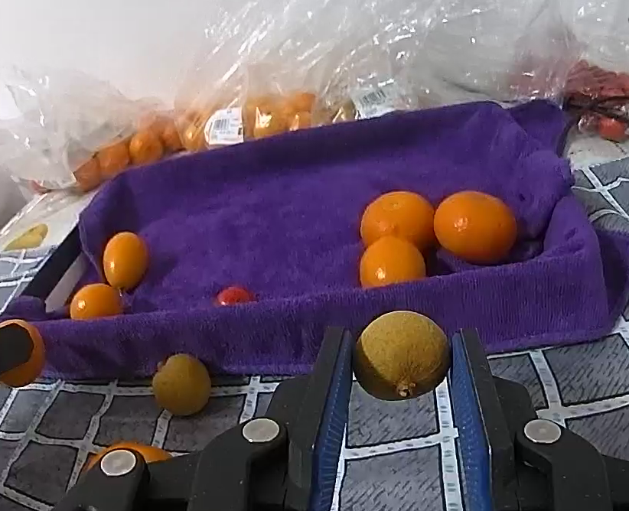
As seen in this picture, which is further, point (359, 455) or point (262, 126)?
point (262, 126)

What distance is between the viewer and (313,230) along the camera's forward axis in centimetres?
29.7

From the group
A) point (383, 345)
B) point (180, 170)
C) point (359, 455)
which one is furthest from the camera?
point (180, 170)

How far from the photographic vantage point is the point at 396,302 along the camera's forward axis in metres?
0.185

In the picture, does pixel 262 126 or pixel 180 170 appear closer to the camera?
pixel 180 170

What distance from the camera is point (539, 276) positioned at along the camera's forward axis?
0.556 ft

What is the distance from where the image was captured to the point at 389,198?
24.6cm

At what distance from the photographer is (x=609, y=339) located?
169mm

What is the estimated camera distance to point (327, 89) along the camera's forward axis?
0.423 meters

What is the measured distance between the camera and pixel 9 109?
0.437 metres

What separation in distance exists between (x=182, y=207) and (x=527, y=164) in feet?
0.883

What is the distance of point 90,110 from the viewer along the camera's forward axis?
1.437ft

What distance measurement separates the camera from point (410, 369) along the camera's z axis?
0.109m

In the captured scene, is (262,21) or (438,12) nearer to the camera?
(438,12)

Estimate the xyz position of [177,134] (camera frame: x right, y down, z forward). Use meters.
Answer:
(-0.160, -0.135, 0.514)

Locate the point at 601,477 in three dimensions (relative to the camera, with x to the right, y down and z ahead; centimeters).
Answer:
(4.4, 3.7, 5.9)

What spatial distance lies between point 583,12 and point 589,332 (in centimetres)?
36.3

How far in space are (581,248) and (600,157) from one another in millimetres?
165

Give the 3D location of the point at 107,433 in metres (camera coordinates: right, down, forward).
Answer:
(-0.104, 0.086, 0.204)

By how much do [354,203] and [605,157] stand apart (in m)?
0.183

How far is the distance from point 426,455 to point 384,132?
256mm

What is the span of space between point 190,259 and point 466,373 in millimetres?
243

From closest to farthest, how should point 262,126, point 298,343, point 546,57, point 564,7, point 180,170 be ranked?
point 298,343 < point 564,7 < point 546,57 < point 180,170 < point 262,126
